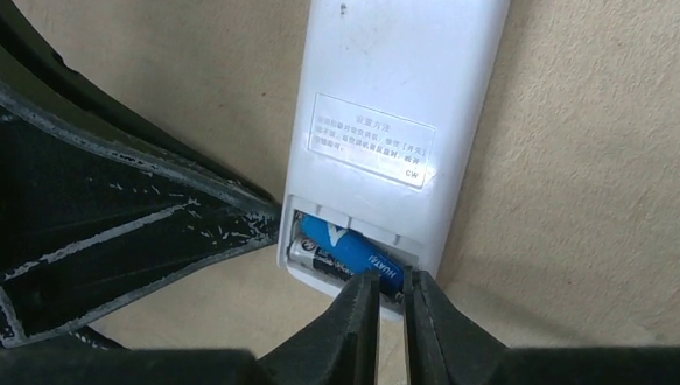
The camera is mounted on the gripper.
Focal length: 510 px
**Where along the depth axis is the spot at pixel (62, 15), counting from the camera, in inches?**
Approx. 8.6 in.

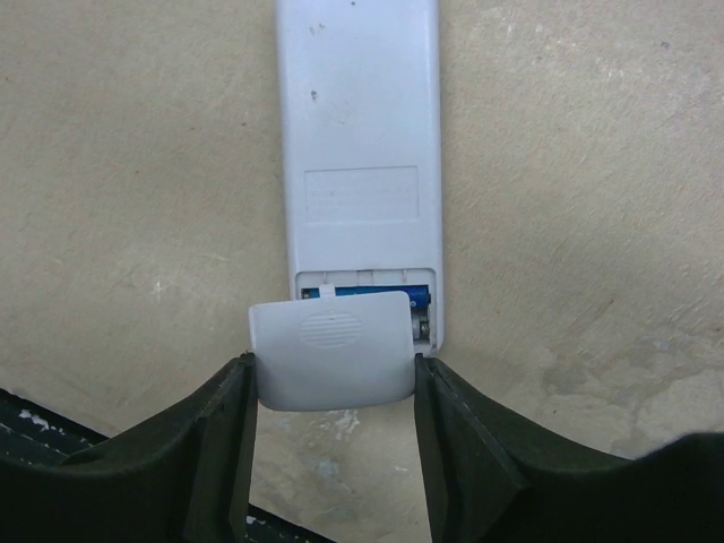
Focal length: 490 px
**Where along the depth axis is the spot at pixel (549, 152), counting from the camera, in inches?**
Approx. 7.0 in.

